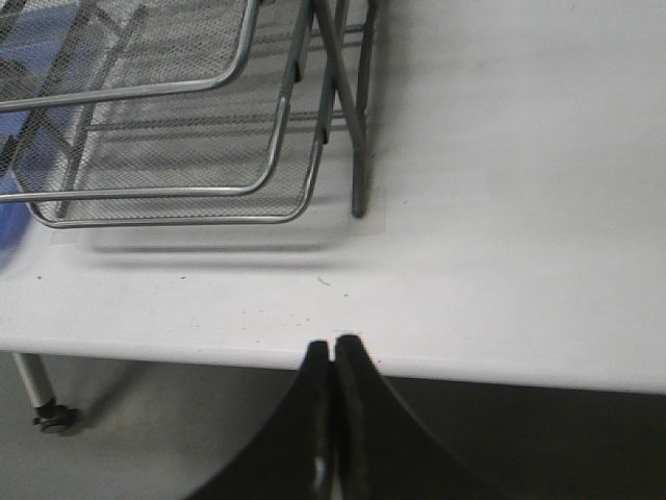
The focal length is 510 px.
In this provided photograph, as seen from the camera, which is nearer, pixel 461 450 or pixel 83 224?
pixel 83 224

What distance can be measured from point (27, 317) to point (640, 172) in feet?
1.61

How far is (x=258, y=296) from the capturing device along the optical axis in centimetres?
38.7

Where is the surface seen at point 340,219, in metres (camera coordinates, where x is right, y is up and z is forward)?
(0.009, 0.015, 0.398)

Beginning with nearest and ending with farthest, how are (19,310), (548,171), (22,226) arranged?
1. (548,171)
2. (19,310)
3. (22,226)

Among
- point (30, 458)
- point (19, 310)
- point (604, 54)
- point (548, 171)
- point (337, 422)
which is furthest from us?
point (30, 458)

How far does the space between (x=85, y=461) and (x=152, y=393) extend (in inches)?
8.14

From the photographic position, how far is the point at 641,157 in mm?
356

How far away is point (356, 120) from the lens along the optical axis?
39.3 centimetres

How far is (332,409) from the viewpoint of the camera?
0.09 m

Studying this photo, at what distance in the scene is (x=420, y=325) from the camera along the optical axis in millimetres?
344

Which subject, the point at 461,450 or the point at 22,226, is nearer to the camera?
the point at 22,226

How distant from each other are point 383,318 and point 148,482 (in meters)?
1.00

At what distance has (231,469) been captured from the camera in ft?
0.22

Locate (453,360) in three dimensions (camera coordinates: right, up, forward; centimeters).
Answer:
(7.9, -7.8, 32.8)

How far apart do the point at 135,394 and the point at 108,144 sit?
90.1cm

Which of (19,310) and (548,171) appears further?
(19,310)

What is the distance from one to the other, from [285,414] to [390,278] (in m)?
0.29

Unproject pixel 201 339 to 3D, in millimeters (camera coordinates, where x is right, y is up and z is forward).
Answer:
(-96, -75, 384)

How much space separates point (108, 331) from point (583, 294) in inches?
13.67

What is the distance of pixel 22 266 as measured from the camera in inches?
18.47

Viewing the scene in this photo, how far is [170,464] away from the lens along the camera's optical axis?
112.5 cm

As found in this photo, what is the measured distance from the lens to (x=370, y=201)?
39.8 centimetres
